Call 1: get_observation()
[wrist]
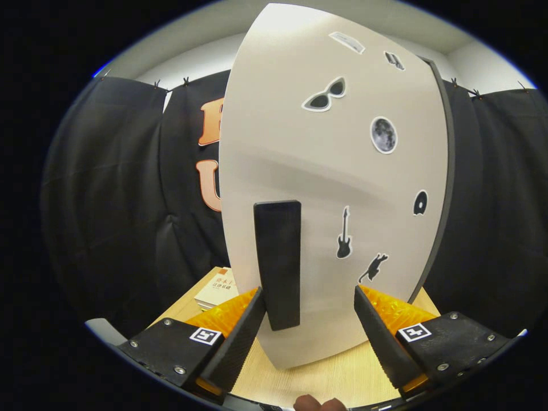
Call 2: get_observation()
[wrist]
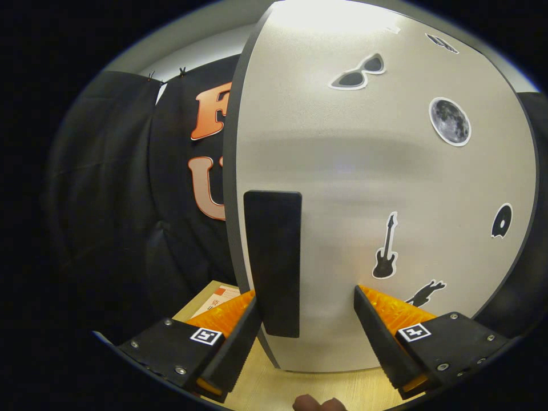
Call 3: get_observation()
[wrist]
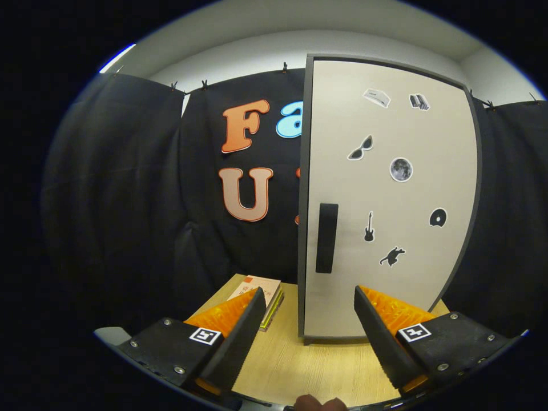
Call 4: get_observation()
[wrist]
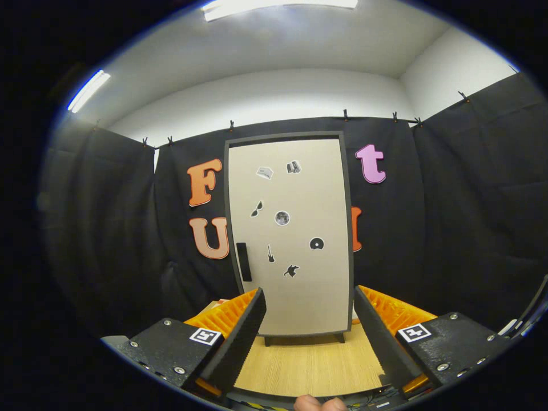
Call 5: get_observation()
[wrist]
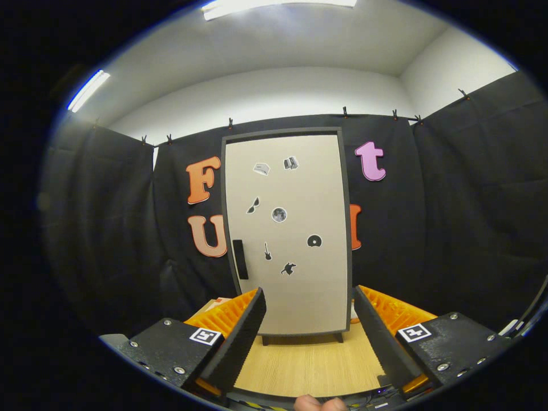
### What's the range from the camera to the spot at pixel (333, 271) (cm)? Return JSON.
{"answer_cm": 46.8}

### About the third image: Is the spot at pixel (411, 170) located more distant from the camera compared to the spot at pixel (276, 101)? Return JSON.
{"answer": false}

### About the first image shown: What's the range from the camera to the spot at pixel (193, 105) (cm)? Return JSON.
{"answer_cm": 83.5}

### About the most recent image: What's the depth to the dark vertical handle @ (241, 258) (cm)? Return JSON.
{"answer_cm": 49.7}

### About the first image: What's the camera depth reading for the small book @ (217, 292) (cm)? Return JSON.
{"answer_cm": 57.1}

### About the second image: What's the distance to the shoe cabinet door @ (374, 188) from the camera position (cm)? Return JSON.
{"answer_cm": 11.6}

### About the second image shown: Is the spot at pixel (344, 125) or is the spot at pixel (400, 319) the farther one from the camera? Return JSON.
{"answer": "spot at pixel (344, 125)"}

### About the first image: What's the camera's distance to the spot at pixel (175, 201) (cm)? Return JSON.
{"answer_cm": 90.2}

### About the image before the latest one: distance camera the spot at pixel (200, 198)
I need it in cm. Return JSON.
{"answer_cm": 117.6}

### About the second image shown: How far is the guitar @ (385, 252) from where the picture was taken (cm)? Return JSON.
{"answer_cm": 12.1}

